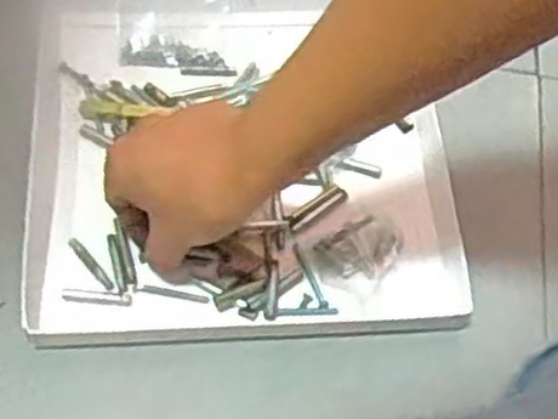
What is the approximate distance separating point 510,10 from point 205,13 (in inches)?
11.95

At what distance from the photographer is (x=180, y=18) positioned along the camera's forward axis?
550 millimetres

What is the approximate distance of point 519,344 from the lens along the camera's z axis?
1.486ft

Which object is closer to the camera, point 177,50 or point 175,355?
point 175,355

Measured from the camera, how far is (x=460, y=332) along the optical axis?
0.460 meters

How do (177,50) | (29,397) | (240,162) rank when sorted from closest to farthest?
(240,162) → (29,397) → (177,50)

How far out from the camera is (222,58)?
0.536m

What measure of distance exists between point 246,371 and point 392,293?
0.085 m

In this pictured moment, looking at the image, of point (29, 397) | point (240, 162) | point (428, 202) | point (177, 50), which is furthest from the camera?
point (177, 50)

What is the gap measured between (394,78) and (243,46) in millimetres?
243

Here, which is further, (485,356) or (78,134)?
(78,134)

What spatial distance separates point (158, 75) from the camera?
0.527 metres

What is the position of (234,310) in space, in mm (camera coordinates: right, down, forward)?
(-23, 52, 455)

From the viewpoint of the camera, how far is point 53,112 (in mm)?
503

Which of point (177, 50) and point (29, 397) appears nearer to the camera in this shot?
point (29, 397)

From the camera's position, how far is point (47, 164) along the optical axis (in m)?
0.480

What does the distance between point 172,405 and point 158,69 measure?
0.673 feet

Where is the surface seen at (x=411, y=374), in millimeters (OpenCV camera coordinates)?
(68, 85, 449)

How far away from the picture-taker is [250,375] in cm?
44.6

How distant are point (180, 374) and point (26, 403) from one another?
0.247ft

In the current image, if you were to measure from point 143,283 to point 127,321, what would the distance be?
0.073 ft

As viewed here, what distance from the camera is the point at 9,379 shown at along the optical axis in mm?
434

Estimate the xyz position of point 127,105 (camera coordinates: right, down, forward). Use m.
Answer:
(-0.087, -0.060, 0.503)
